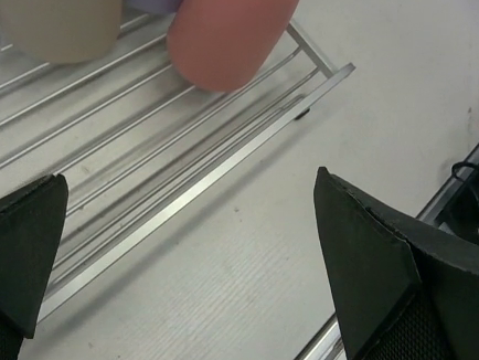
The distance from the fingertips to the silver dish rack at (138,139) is 0.210 m.
